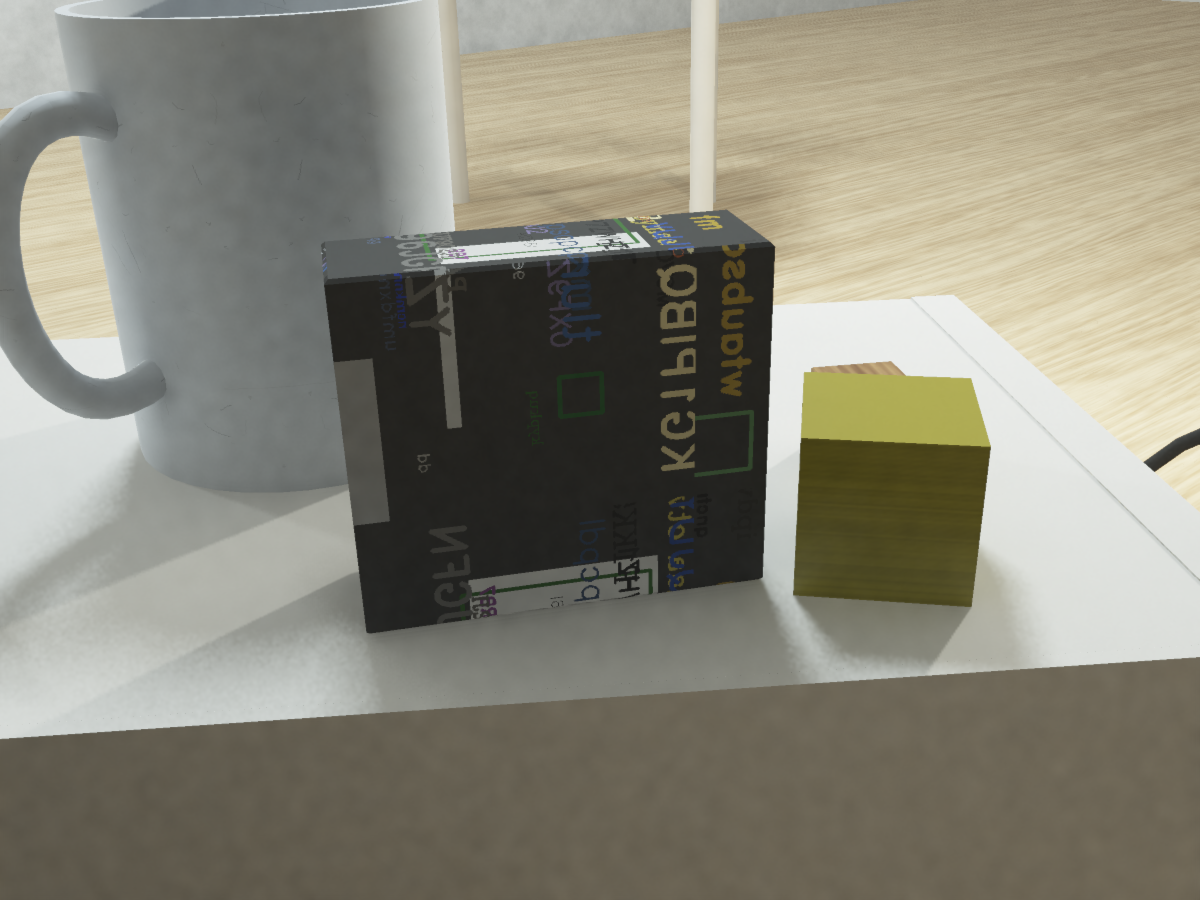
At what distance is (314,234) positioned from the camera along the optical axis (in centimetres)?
28.7

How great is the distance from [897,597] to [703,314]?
7.4 centimetres

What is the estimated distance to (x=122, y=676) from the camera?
0.24m

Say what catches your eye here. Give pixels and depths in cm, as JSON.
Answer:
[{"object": "mug", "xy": [229, 213], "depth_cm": 28.1}]

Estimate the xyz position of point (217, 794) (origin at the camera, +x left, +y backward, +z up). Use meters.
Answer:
(0.072, -0.232, -0.065)

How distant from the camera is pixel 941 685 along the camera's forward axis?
235 millimetres

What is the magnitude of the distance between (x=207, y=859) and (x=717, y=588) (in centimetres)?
11.6

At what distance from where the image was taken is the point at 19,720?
0.748ft

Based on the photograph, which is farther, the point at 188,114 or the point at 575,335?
the point at 188,114

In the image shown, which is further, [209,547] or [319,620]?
[209,547]

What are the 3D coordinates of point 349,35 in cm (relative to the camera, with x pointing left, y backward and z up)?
(5.6, -27.6, 9.3)

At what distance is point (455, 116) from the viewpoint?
72.27 inches

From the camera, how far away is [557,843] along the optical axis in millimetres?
244

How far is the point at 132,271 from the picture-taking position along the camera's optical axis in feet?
0.97

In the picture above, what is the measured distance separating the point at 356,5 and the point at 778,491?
0.18 metres

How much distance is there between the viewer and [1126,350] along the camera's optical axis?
49.09 inches

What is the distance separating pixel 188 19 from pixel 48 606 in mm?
130
